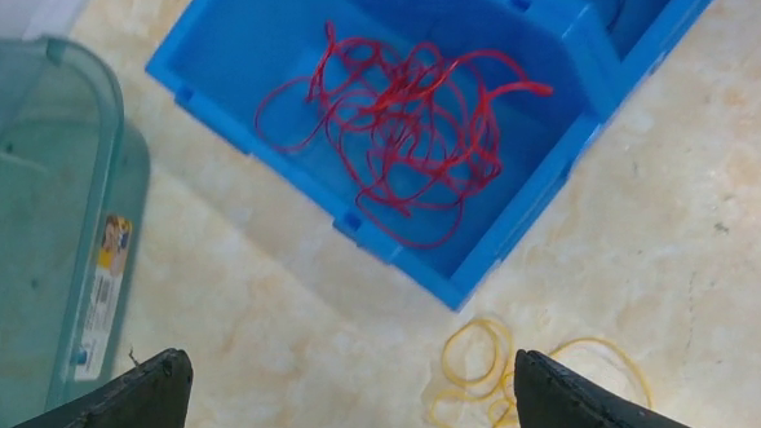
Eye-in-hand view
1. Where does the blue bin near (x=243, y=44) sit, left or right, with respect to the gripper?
left
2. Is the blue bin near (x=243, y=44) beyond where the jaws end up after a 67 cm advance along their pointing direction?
Nope.
